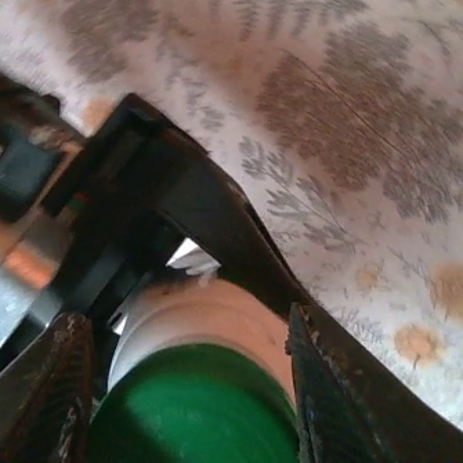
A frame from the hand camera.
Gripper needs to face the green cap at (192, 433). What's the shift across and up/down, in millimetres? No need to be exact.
Right by 0 millimeters and down by 6 millimeters
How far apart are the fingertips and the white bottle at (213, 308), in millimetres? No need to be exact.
Around 27 millimeters
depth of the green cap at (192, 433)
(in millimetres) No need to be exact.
Around 85 millimeters
